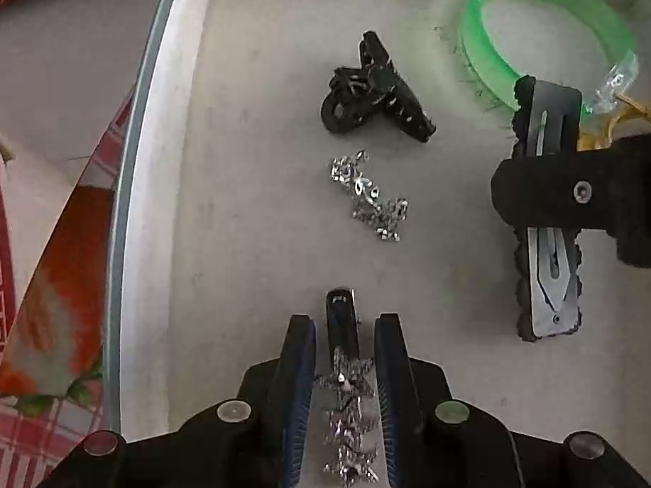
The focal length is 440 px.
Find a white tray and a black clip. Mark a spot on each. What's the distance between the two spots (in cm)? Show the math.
White tray: pixel (233, 228), depth ≈ 13.8 cm
Black clip: pixel (363, 90), depth ≈ 13.1 cm
Offset across the image ≈ 5.9 cm
Depth offset = 13.8 - 13.1 = 0.7 cm
Straight-line distance = √(offset across the image² + depth offset²) = √(5.9² + 0.7²) = 5.9 cm
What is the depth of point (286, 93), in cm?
15.1
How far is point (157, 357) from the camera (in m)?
0.122
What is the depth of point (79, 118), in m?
0.757
